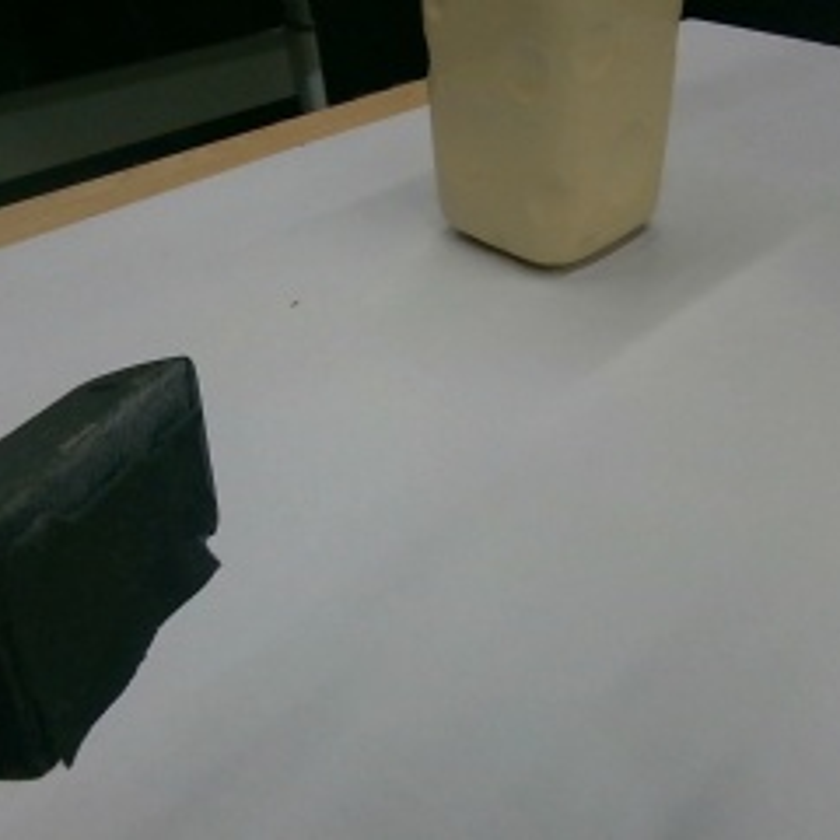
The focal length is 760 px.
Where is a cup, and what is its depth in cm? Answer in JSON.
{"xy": [554, 120], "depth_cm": 28.1}
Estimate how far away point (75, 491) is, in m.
0.06
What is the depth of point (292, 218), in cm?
37.4
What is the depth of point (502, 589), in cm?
20.3
